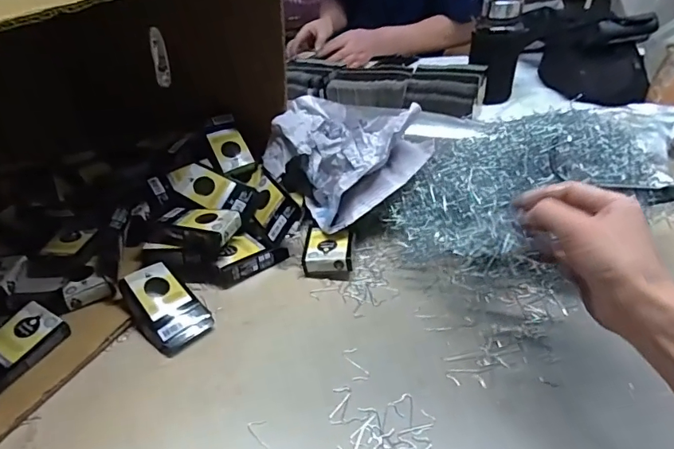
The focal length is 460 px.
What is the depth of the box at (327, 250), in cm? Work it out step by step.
Edges: (317, 227), (317, 277)
Actual size ≈ 5.8 cm
Size in the image = 277 - 227 = 50 px
Distance = focal length * actual size / size in the image = 460 * 5.8 / 50 = 53.4 cm
